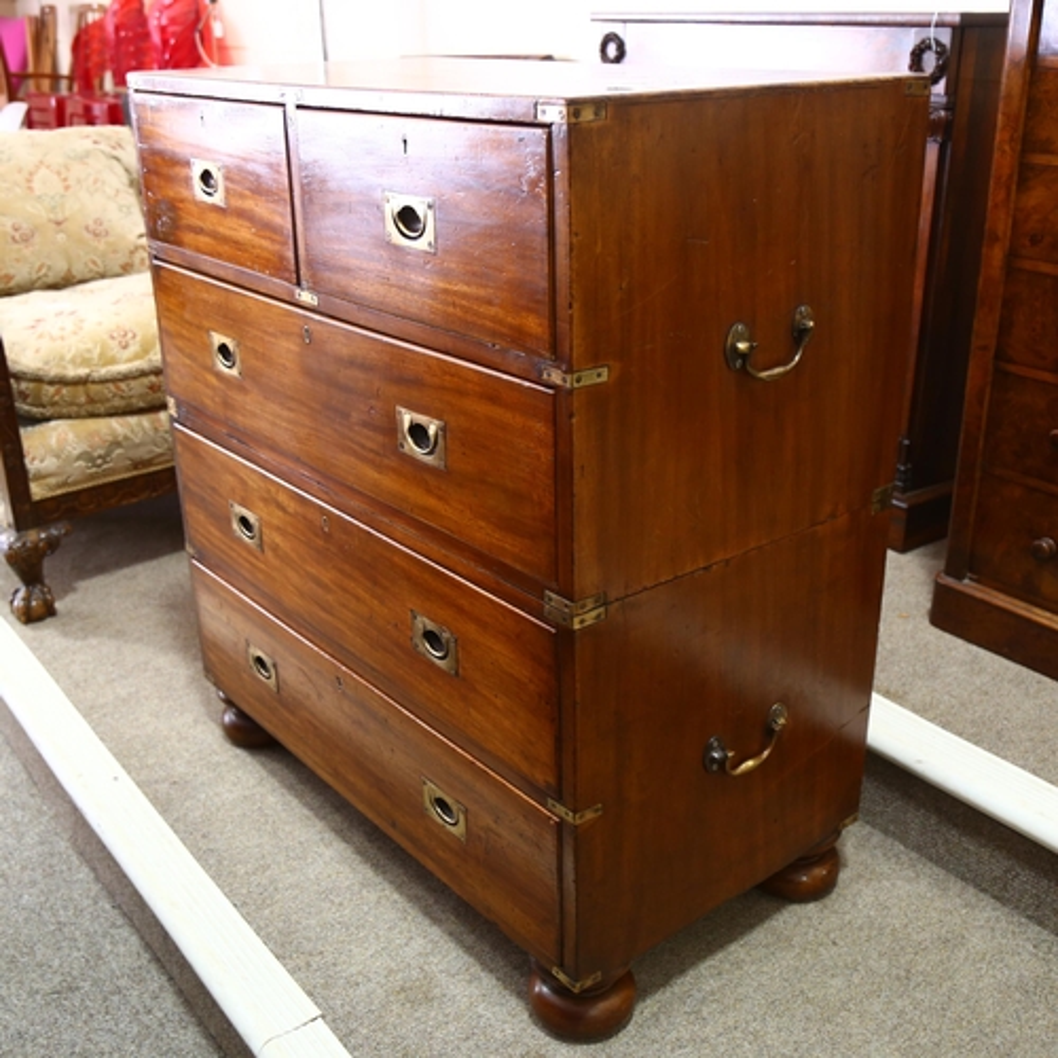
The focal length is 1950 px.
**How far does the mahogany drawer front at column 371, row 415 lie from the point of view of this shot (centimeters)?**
Around 247.5 centimeters.

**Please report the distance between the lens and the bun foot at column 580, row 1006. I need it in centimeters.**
Estimated at 250.4 centimeters.

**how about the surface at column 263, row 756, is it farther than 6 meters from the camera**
no

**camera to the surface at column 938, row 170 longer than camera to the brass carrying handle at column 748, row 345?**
yes

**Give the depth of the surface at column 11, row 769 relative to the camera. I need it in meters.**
It's roughly 3.213 meters from the lens.

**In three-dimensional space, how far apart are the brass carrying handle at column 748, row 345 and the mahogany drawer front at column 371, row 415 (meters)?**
approx 0.503 meters

